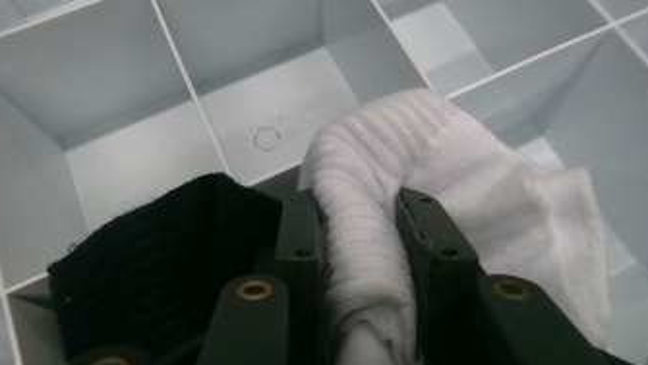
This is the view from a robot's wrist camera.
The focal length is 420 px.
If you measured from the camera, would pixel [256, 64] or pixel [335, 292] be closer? Pixel [335, 292].
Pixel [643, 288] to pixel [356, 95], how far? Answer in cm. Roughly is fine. 13 cm.
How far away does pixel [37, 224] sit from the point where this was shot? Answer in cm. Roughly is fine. 12 cm.
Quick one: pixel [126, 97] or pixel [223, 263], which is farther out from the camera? Pixel [126, 97].
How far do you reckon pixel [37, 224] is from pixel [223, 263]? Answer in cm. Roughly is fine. 8 cm.
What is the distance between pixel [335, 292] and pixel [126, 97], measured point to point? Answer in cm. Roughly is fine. 13 cm.
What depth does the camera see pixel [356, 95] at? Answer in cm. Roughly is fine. 18 cm.
